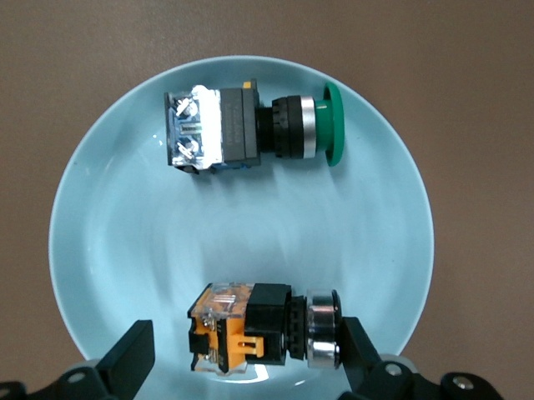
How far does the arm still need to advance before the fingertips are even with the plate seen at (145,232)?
0.008 m
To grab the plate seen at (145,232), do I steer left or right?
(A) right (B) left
(B)
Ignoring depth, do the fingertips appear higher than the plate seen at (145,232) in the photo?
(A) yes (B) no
(B)
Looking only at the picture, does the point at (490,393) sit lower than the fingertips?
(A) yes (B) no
(A)
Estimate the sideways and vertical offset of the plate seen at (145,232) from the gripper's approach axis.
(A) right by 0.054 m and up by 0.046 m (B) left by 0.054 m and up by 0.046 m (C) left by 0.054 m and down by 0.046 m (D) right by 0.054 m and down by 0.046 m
(B)
